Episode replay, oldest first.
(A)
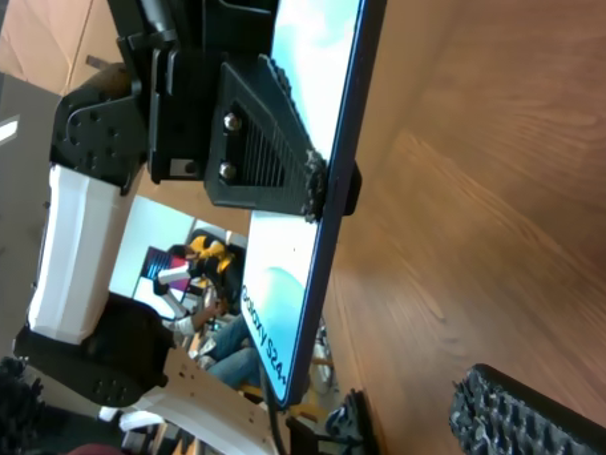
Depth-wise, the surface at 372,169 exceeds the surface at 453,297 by 41.1 cm.
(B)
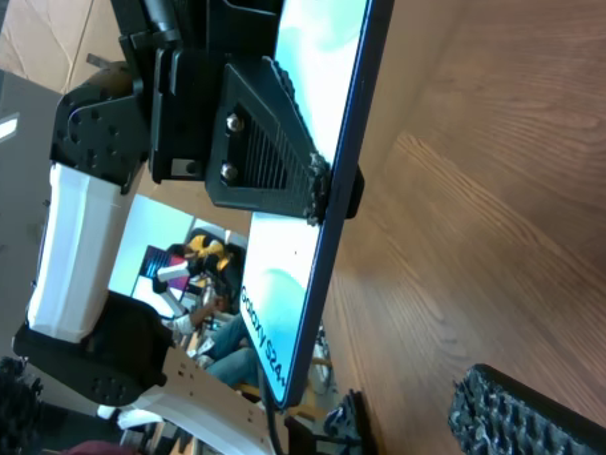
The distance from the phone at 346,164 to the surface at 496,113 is 60.0 cm.
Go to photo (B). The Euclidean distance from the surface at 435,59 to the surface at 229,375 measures 154.1 cm.
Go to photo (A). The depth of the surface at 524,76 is 61.8 cm.
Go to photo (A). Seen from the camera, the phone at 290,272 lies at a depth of 16.0 cm.
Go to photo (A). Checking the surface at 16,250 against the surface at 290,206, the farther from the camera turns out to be the surface at 16,250.
